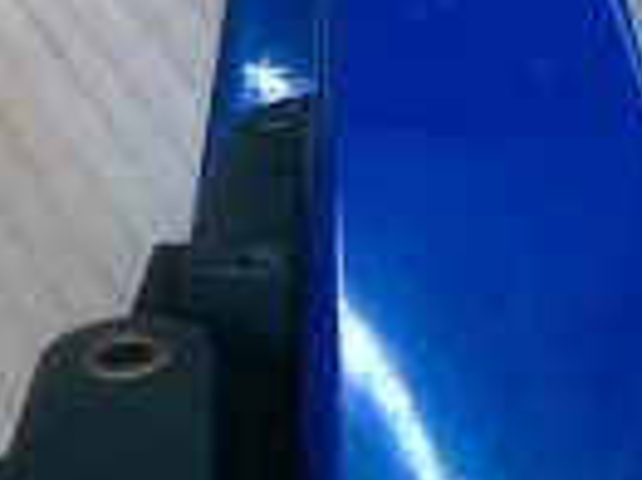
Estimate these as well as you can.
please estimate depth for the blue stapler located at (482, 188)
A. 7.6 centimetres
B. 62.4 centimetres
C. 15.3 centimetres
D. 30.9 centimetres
A
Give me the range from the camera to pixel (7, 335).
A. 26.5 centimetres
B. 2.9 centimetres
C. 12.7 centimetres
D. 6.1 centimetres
C
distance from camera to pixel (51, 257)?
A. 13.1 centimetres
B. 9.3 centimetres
A
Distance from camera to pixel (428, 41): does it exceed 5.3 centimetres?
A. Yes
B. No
A
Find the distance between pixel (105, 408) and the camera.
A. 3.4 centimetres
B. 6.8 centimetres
B
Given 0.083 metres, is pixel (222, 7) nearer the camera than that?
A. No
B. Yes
A
